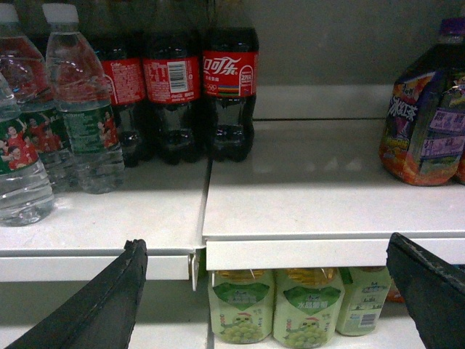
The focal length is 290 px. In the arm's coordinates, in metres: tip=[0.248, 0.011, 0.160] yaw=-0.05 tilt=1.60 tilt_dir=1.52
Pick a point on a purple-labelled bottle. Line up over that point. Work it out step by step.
Purple-labelled bottle: at (429, 117)
Where the gripper would land: below the picture
Error right in the picture ≈ 0.217 m
Error up in the picture ≈ 0.267 m
Picture right, in the arm's axes = (cos(yaw), sin(yaw)) = (cos(-0.05), sin(-0.05)) = (0.999, -0.050)
Picture up, in the arm's axes = (-sin(yaw), cos(yaw)) = (0.050, 0.999)
Move = error right * picture right + error up * picture up = 0.217 * (0.999, -0.050) + 0.267 * (0.050, 0.999) = (0.230, 0.256) m
Goal = tip + move = (0.248, 0.011) + (0.230, 0.256) = (0.478, 0.267) m
Length of the move = sqrt(0.230^2 + 0.256^2) = 0.344 m
Already lined up (within 0.02 m)? 0.344 >= 0.02, so no
